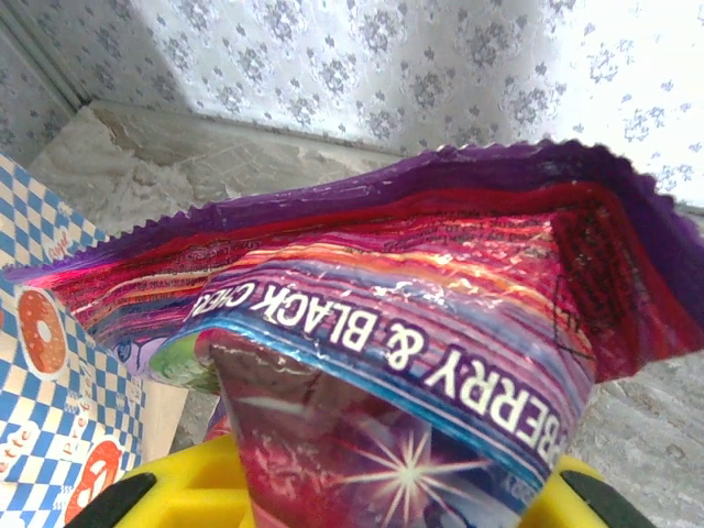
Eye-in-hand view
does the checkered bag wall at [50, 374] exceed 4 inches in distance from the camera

Yes.

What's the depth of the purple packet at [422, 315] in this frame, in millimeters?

About 55 millimeters.

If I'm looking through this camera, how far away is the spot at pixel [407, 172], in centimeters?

About 6.4 centimeters.

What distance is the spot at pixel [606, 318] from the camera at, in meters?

About 0.064 meters.

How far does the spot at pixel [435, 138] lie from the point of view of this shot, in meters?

About 0.557 meters.

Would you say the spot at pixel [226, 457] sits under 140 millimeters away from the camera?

Yes.

